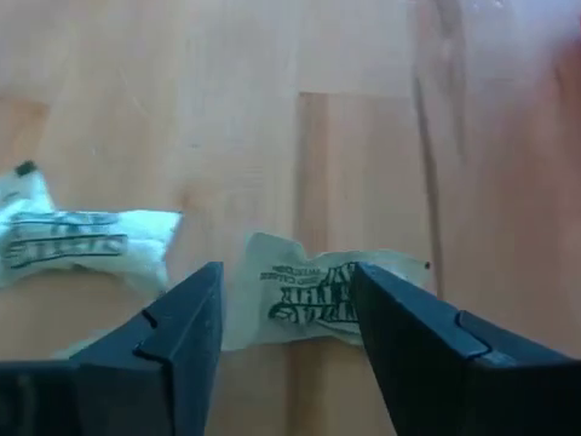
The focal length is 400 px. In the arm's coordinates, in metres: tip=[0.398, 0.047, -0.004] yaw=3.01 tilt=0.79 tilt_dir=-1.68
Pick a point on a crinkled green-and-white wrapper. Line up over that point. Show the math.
Crinkled green-and-white wrapper: at (288, 296)
Going straight down, the gripper lands at: (298, 285)
Gap right in the picture: about -0.003 m
Gap up in the picture: about -0.002 m
Picture right, in the arm's axes = (cos(yaw), sin(yaw)) = (cos(3.01), sin(3.01)) = (-0.991, 0.131)
Picture up, in the arm's axes = (-sin(yaw), cos(yaw)) = (-0.131, -0.991)
Move = gap right * picture right + gap up * picture up = -0.003 * (-0.991, 0.131) + (-0.002) * (-0.131, -0.991) = (0.003, 0.002) m
Target = tip + move = (0.398, 0.047) + (0.003, 0.002) = (0.401, 0.049) m
Distance to move = sqrt(0.003^2 + 0.002^2) = 0.004 m
Lined up before the move (within 0.02 m)? 0.004 < 0.02, so yes
